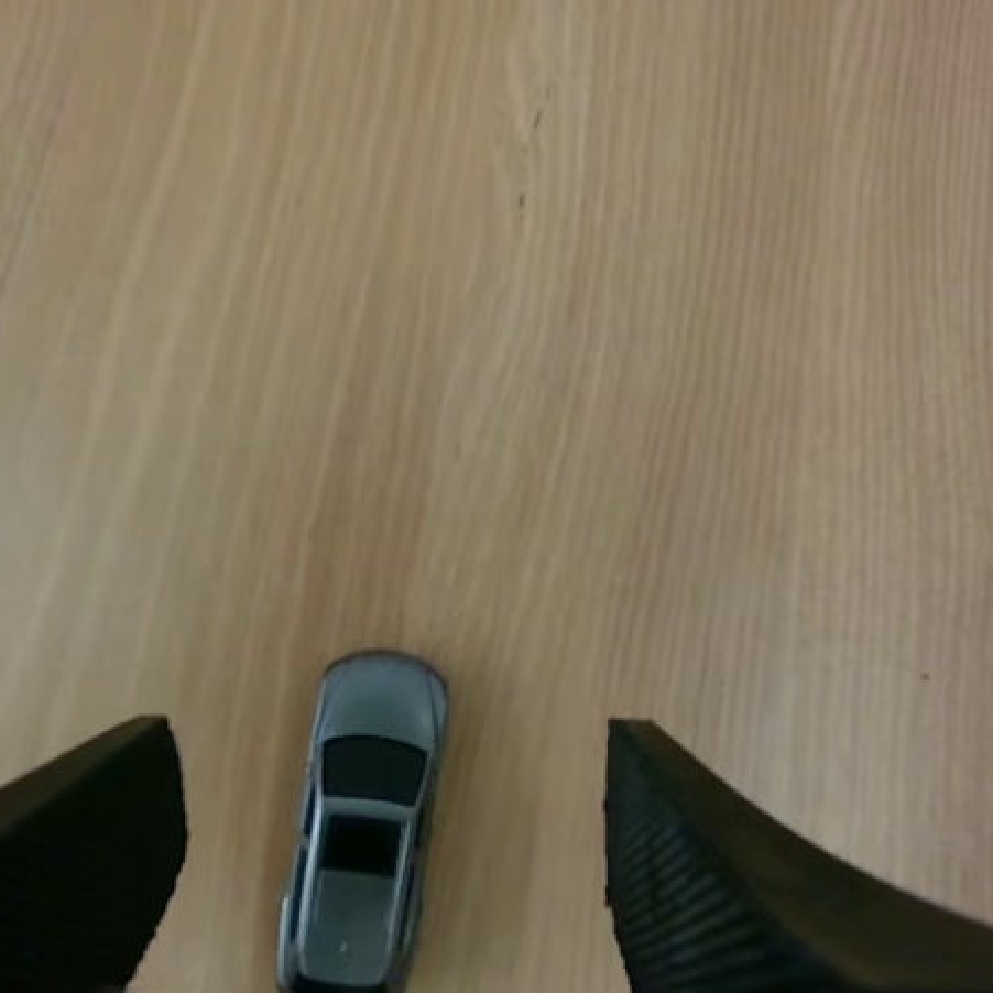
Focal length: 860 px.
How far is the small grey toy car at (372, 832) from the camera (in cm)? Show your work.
True size ≈ 2.4 cm
Edge pixels: (300, 821), (428, 842)
Apparent size = sqrt((428 - 300)^2 + (842 - 821)^2) = 130 px
Distance from the camera = focal length * true size / apparent size = 860 * 2.4 / 130 = 15.9 cm
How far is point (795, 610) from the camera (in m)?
0.190
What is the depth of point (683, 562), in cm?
19.1
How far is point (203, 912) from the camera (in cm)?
17.3
